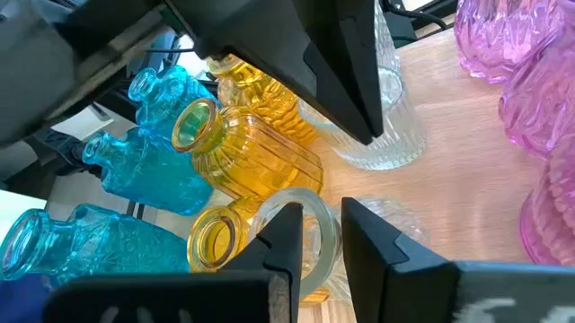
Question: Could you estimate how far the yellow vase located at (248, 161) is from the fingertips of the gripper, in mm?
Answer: 75 millimeters

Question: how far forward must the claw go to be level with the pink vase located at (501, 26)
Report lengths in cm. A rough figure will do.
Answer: 9 centimeters

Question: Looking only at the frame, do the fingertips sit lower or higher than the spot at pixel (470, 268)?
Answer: higher

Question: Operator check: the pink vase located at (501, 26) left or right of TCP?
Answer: right

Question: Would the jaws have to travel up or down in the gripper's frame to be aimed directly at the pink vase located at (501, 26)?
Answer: up

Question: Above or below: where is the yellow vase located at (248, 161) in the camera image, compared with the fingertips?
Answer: above

